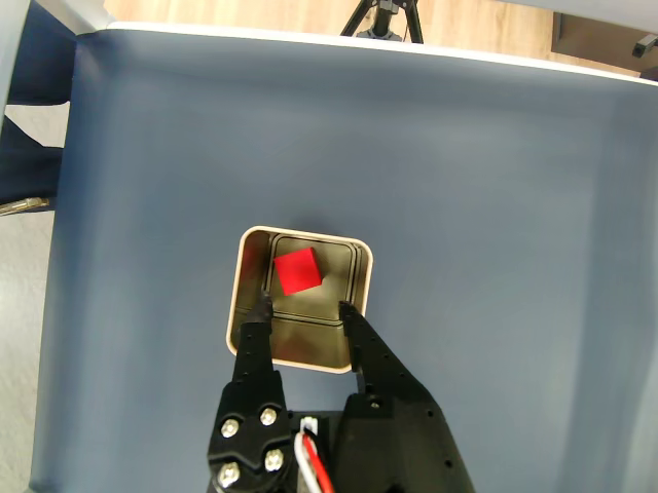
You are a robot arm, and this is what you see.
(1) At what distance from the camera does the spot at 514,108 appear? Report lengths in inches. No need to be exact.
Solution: 9
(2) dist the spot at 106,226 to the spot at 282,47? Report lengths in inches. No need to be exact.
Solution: 9
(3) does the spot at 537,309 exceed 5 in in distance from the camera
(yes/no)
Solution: yes
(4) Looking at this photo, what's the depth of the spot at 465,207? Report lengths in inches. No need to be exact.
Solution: 9
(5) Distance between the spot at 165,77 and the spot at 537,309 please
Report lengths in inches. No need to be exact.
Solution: 15
